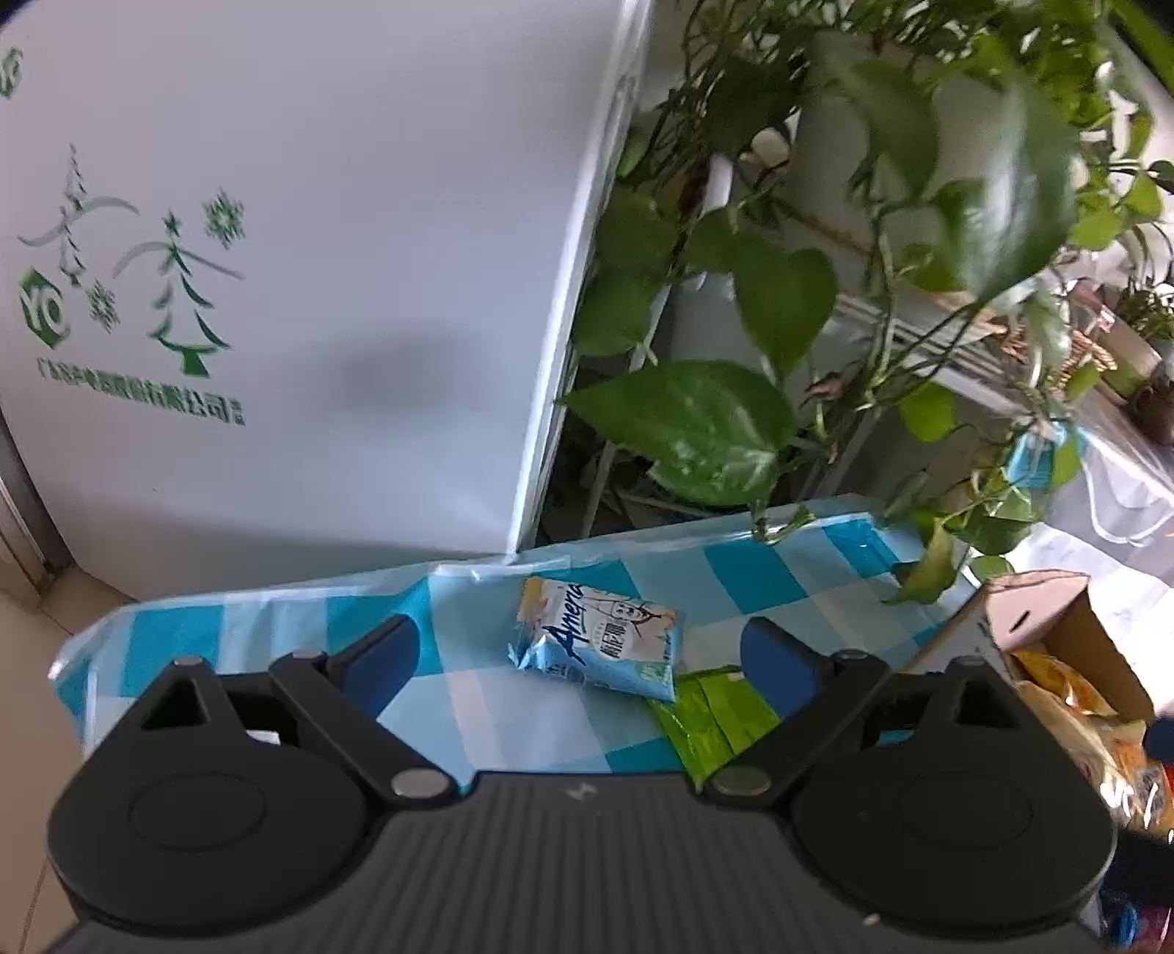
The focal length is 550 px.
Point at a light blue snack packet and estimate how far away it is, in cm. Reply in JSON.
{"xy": [599, 649], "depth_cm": 23.2}
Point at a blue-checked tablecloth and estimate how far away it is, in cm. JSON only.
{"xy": [734, 579], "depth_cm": 31.9}
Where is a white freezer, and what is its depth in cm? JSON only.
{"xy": [330, 257], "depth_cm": 18.6}
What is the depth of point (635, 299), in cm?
23.7
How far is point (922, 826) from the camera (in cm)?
4.5
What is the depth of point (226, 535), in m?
0.31
